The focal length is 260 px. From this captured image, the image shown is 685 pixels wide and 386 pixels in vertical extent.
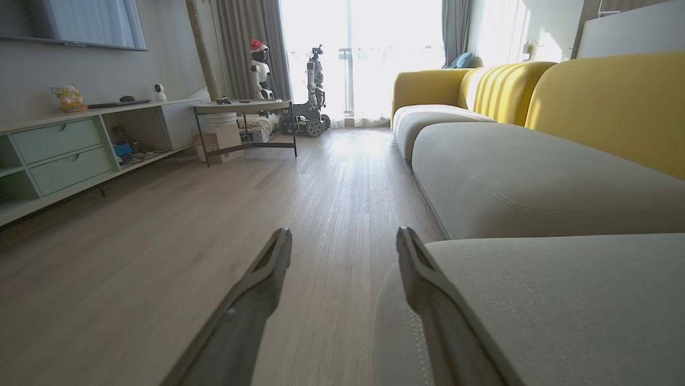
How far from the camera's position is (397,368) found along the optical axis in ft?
1.006

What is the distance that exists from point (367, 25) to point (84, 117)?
10.977 feet

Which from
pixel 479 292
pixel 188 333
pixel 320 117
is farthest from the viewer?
pixel 320 117

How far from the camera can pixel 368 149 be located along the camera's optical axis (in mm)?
2590

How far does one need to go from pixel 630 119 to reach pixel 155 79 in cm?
317.4

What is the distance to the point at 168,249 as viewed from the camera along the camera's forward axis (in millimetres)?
1098

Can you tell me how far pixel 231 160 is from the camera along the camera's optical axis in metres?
2.429

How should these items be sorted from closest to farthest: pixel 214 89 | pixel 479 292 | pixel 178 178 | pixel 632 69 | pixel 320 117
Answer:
1. pixel 479 292
2. pixel 632 69
3. pixel 178 178
4. pixel 214 89
5. pixel 320 117

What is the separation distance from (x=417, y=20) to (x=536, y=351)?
162.39 inches

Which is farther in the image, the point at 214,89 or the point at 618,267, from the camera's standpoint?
the point at 214,89

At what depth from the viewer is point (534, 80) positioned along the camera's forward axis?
1492mm

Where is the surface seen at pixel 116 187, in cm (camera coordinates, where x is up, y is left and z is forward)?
(3.9, 160.4, 187.6)

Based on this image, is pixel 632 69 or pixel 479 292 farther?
pixel 632 69

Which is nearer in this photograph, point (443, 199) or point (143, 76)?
point (443, 199)

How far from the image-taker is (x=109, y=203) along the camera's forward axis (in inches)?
63.27

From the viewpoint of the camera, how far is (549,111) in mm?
1277

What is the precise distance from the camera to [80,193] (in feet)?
5.899

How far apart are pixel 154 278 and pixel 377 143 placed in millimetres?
2297

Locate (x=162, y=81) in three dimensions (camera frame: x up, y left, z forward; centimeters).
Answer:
(104.4, 167.9, 247.5)

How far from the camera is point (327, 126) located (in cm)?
367.5

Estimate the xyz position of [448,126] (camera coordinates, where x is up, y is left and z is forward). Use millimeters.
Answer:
(346, -563, 1397)

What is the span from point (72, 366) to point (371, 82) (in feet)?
12.760

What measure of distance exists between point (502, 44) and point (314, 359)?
300.9cm
